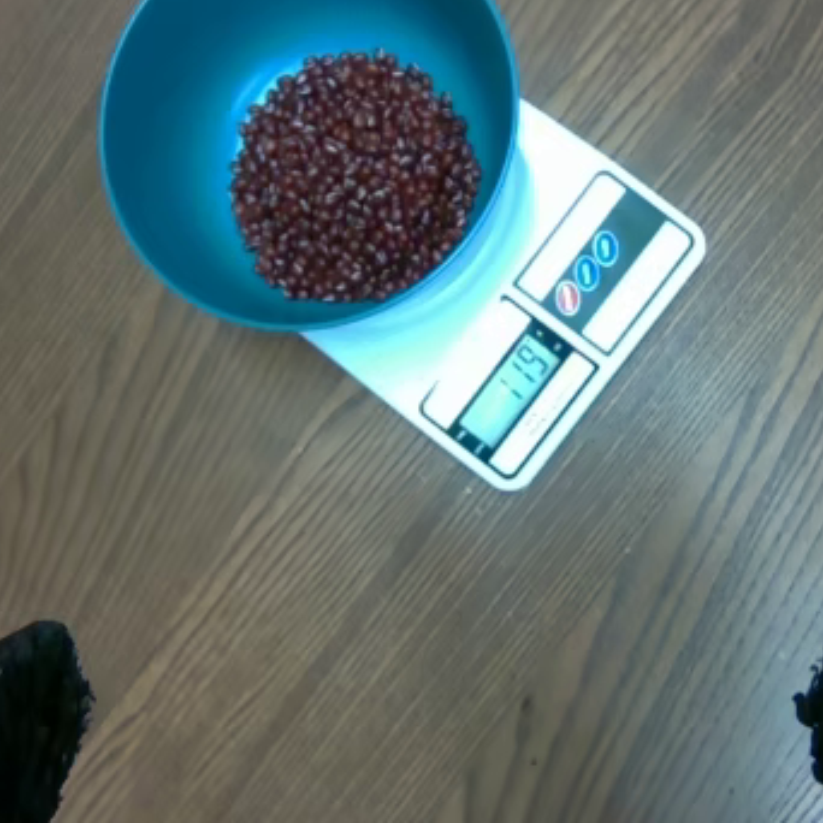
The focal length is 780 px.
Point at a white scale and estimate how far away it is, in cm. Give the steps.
Location: (492, 357)
Opposite edges: (410, 419), (612, 162)
Size in pixels = √((612 - 410)² + (419 - 162)²) = 327 px
Physical size ≈ 15.1 cm
Depth = focal length × physical size / size in pixels = 780 × 15.1 / 327 = 36.0 cm
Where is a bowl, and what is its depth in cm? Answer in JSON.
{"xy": [234, 18], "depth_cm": 33.6}
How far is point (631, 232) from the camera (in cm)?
35.8
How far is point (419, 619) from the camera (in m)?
0.379
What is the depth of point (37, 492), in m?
0.414
